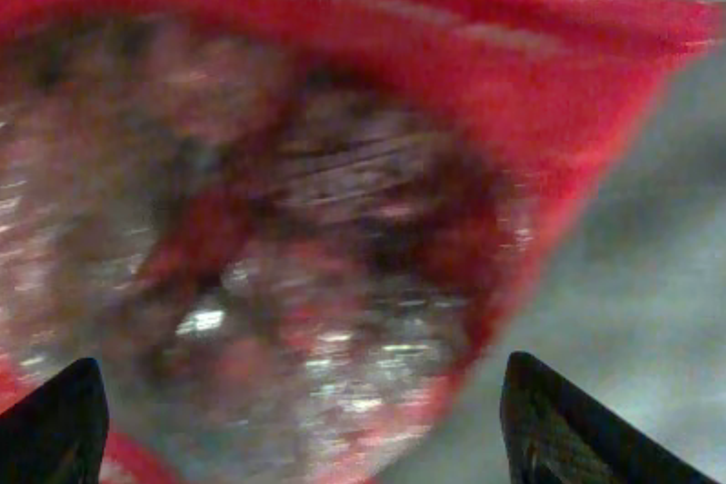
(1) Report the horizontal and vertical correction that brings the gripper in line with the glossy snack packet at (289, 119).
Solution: Left by 0.1 inches, up by 1.5 inches
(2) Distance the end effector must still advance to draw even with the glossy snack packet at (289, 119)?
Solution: 0.7 inches
